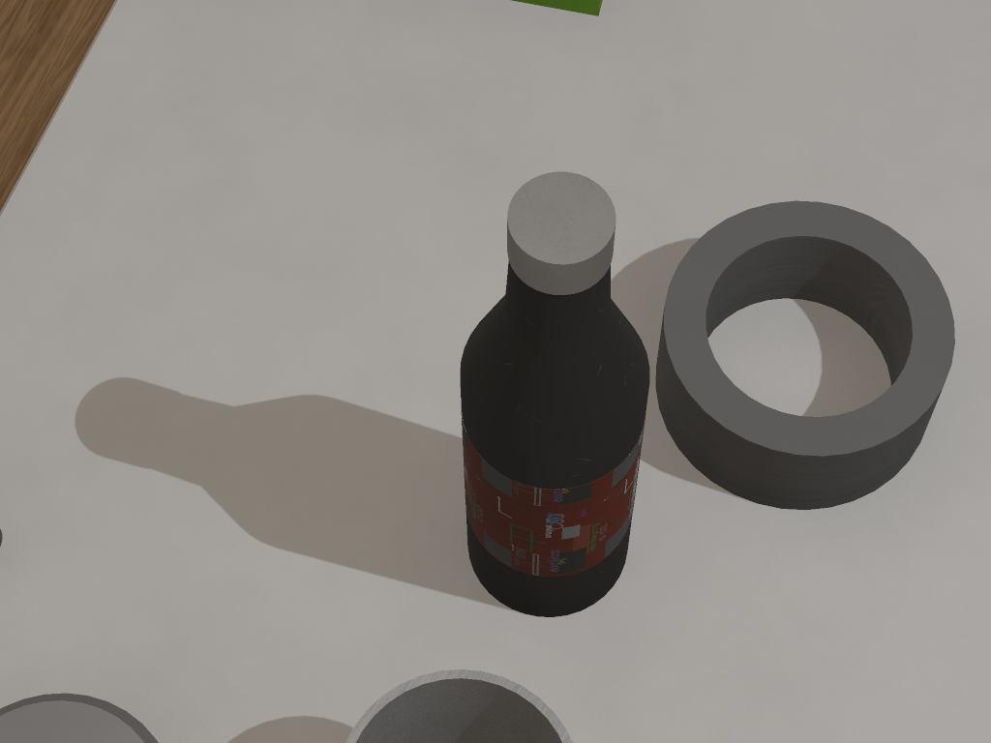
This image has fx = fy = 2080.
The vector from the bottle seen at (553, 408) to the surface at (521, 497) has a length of 2 in.
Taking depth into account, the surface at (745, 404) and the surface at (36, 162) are 12 in apart.
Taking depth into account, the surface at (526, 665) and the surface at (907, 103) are 12 in apart.
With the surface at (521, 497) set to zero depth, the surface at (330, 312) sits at 6 in.
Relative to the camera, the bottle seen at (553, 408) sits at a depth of 25 in.
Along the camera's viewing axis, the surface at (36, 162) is 34 in out.
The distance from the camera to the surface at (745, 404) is 30 in.
